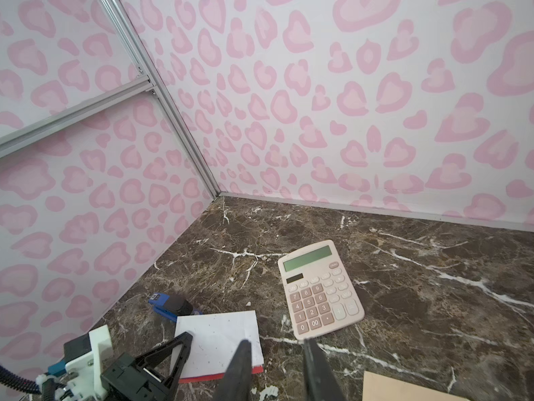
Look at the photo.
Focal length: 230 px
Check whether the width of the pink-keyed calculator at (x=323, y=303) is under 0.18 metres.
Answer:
Yes.
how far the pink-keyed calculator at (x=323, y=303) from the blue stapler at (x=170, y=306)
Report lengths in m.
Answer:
About 0.295 metres, straight-line.
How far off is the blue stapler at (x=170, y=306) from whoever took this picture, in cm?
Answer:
Approximately 44.5 centimetres.
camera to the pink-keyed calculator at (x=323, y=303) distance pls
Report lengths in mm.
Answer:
About 387 millimetres.
